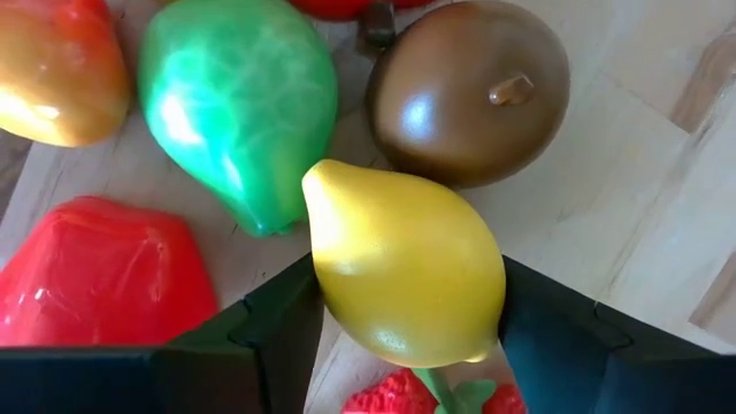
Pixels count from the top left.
In a left-right mirrored copy of the photo, which side of the red fruit at 98,277 is the yellow lemon on, left or right?
left

If the brown round fruit at 472,92 were exchanged with the green pear-shaped fruit at 243,105, would the brown round fruit at 472,92 have to travel rightward in the camera's view?
no

For someone standing behind the camera and looking the same way, is the red fruit at 98,277 to their left or right?
left

Turn the image a quarter turn anticlockwise: which of the yellow lemon or the green pear-shaped fruit at 243,105 is then nearer the right-hand edge?
the yellow lemon

Sliding the brown round fruit at 472,92 straight sideways in the image until it meets the green pear-shaped fruit at 243,105, which direction would it travel: left or right?
left

